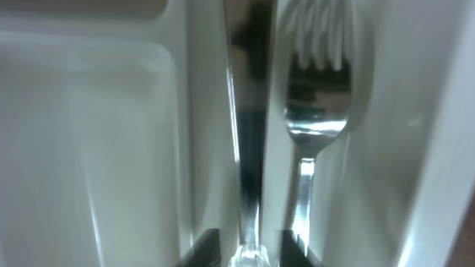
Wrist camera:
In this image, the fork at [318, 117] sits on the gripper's right.
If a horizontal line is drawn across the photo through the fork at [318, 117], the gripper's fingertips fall below it.
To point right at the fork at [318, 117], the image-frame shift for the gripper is up.
